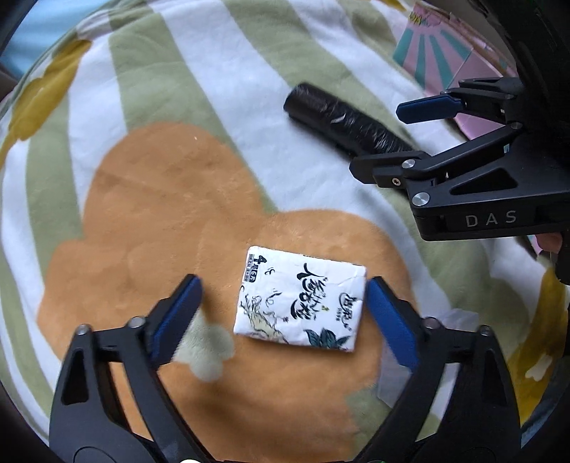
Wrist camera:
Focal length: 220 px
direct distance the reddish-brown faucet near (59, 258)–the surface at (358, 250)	can't see any reddish-brown faucet
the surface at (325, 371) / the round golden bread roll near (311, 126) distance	not visible
